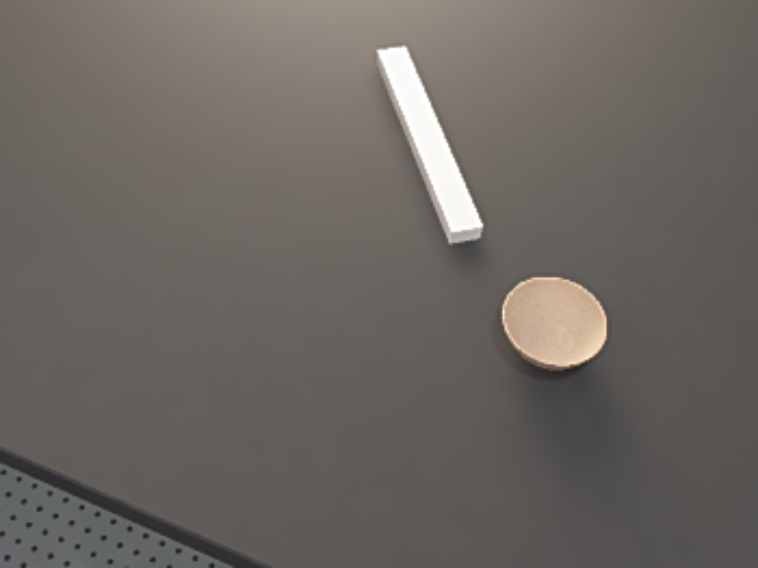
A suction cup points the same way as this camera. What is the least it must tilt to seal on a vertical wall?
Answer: 54°.
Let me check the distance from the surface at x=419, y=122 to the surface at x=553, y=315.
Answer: 9.5 inches.
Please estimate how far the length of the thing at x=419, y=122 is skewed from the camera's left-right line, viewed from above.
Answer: 74°.
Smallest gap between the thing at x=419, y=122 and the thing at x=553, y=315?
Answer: 3.3 inches.
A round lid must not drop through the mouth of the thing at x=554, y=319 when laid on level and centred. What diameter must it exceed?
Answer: 3.3 inches.
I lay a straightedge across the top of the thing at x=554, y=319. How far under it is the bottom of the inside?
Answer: 1.4 inches.
